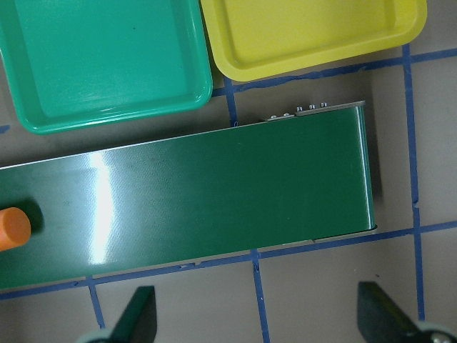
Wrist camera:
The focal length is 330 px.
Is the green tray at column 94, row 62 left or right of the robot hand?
left

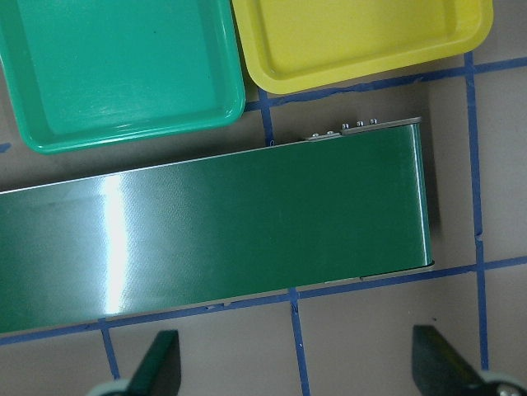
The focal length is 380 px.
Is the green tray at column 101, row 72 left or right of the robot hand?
left

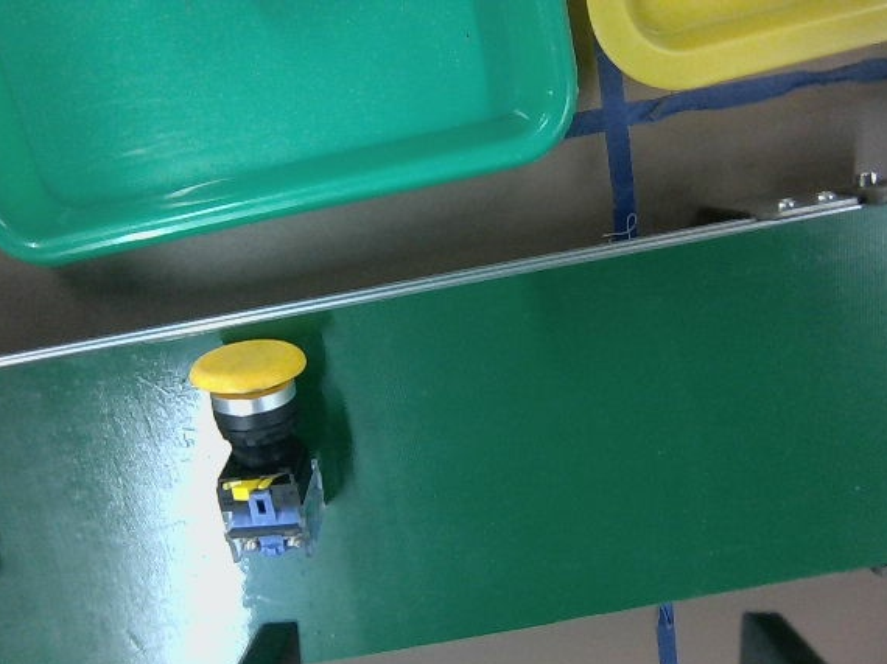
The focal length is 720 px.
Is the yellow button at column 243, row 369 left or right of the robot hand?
left

